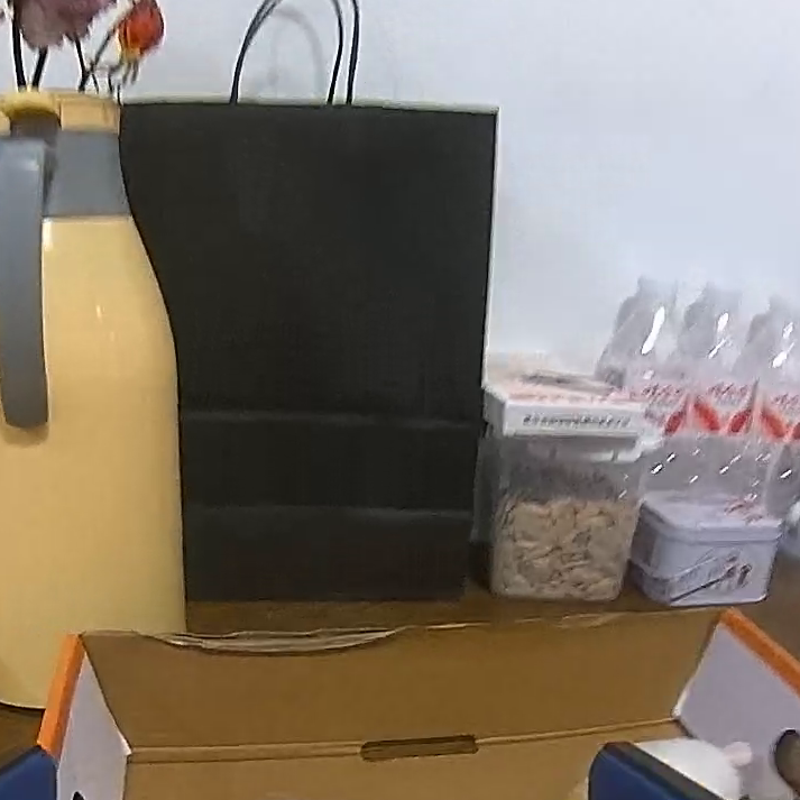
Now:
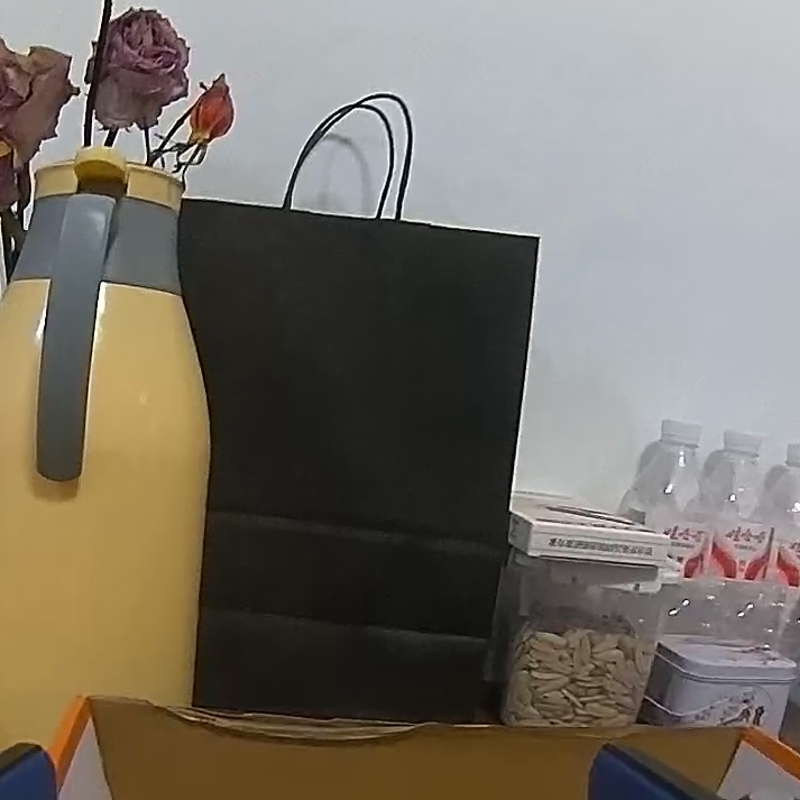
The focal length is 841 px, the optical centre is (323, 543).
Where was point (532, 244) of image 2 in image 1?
[490, 118]
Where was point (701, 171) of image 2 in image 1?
[667, 22]
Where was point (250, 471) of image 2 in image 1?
[221, 368]
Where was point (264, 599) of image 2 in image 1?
[246, 492]
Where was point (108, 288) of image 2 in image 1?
[52, 225]
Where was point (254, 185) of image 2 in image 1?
[200, 68]
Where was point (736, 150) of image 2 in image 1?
[703, 0]
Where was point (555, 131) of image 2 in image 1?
out of view
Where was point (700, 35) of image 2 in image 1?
out of view
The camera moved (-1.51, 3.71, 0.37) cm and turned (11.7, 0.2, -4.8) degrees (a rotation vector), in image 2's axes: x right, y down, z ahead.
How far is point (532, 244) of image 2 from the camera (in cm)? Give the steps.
In image 1: (490, 118)
Lens distortion: too large to triangulate
Depth by eye ≈ 49.2 cm
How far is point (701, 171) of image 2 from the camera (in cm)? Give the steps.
In image 1: (667, 22)
Lens distortion: too large to triangulate
Depth by eye ≈ 60.6 cm
